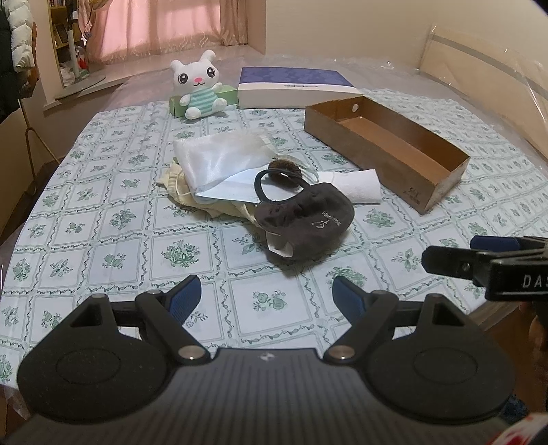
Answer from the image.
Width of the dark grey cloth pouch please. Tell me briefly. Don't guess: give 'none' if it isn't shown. For the dark grey cloth pouch, the width is 118 millimetres.
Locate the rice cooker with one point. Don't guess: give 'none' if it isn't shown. none
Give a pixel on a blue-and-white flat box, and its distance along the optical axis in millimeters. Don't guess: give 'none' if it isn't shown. x=294, y=87, 644 millimetres
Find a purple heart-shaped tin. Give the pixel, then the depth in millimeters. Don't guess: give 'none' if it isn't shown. none
